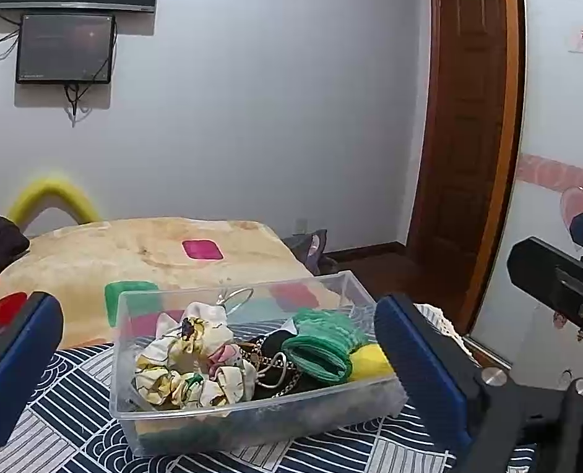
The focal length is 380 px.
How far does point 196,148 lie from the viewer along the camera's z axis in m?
1.633

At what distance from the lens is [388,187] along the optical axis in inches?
93.73

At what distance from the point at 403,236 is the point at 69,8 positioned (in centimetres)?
233.6

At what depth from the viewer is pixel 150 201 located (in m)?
1.606

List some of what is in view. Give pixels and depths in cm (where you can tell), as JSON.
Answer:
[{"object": "green knitted glove", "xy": [322, 345], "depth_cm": 29.6}, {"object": "yellow ball", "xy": [371, 361], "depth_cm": 31.8}, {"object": "floral scrunchie", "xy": [185, 373], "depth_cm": 28.0}, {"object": "beige blanket", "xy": [151, 253], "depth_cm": 81.6}, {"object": "clear plastic bin", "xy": [362, 398]}]

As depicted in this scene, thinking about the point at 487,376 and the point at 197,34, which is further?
the point at 197,34

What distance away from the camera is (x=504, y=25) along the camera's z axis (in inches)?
63.52

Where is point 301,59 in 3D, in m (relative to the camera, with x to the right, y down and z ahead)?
(0.075, -0.871, 1.748)

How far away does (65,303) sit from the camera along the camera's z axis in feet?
1.848

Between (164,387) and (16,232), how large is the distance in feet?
2.411

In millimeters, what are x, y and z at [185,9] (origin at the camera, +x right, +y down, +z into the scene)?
(-424, -967, 1371)

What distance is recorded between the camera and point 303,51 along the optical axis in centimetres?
173.8

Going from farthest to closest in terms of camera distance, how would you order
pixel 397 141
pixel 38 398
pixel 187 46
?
1. pixel 397 141
2. pixel 187 46
3. pixel 38 398

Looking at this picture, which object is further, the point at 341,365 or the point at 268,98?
the point at 268,98

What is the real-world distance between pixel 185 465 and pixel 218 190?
1575 mm

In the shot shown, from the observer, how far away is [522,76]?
1121 millimetres

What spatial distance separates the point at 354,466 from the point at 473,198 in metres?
2.030

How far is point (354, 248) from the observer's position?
2.408m
